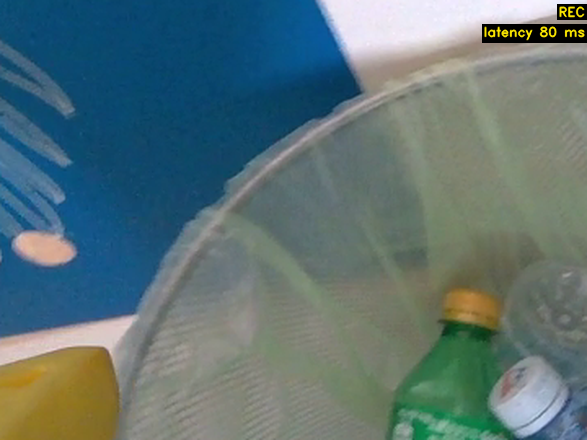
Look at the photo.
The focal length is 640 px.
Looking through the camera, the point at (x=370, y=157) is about 10.5 inches away.
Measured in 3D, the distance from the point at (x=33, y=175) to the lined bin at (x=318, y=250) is 6.4 inches.
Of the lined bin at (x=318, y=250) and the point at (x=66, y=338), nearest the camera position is the lined bin at (x=318, y=250).
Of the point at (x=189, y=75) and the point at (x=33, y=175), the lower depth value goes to the point at (x=189, y=75).
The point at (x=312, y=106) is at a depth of 11.2 inches.
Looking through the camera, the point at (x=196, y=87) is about 11.1 inches away.
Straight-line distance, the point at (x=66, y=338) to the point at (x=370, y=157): 12.9 inches.
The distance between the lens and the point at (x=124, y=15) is 10.0 inches.
